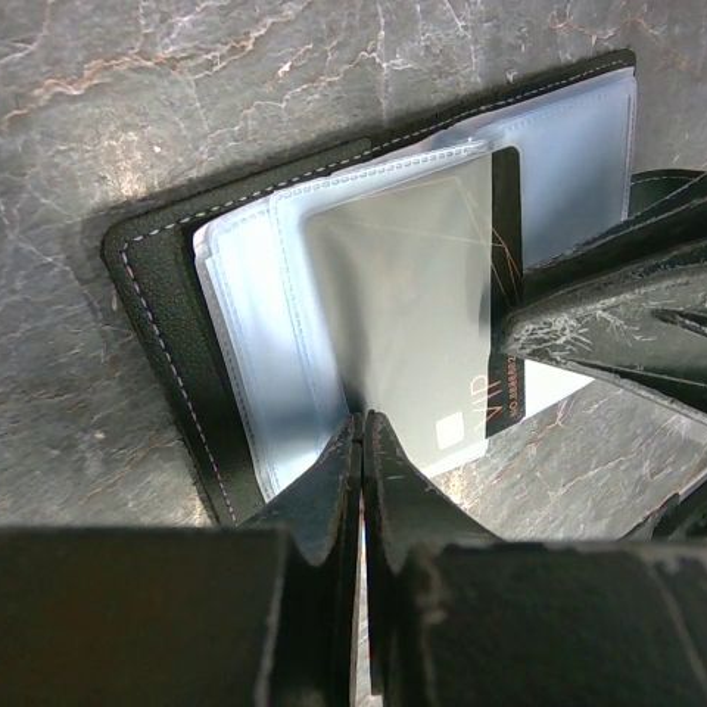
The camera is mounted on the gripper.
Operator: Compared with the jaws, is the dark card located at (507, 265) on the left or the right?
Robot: Right
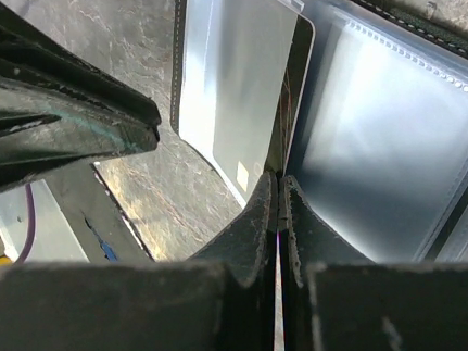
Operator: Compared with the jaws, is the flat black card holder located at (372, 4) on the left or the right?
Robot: Right
